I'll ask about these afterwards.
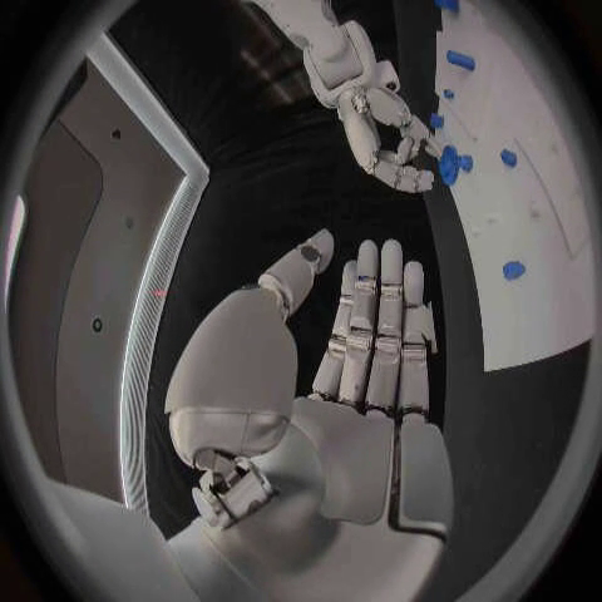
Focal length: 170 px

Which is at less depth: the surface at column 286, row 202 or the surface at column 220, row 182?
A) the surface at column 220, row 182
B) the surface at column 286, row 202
B
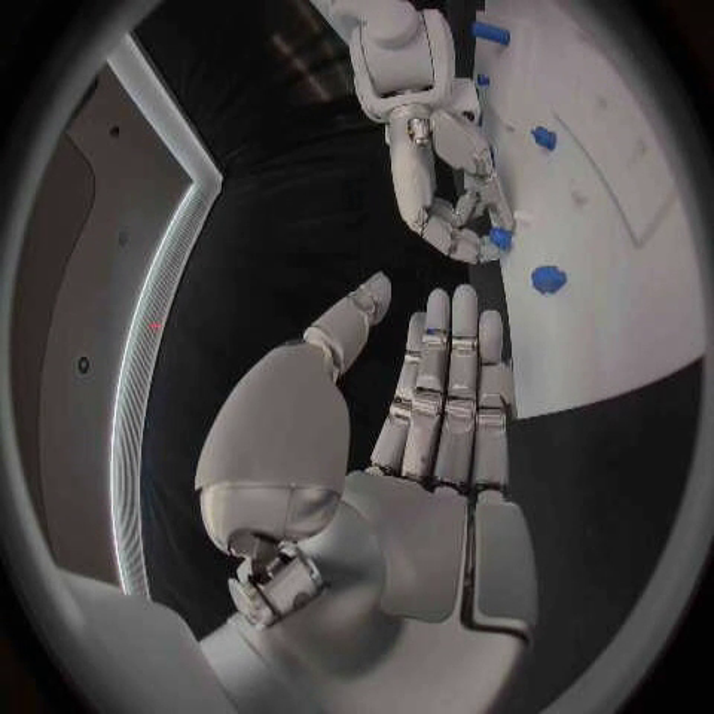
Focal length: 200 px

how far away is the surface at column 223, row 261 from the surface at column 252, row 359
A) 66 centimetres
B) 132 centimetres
A
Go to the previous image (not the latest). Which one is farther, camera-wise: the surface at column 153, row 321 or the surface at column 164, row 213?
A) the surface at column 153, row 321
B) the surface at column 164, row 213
B
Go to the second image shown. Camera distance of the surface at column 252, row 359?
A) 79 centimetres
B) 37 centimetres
A
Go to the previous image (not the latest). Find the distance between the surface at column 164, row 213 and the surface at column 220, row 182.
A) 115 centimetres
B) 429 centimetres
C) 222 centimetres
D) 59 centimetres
D
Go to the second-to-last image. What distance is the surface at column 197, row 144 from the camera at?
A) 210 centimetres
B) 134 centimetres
B
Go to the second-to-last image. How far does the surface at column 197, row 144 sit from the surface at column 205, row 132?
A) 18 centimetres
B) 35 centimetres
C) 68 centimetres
A
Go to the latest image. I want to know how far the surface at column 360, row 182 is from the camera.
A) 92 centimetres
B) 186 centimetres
A
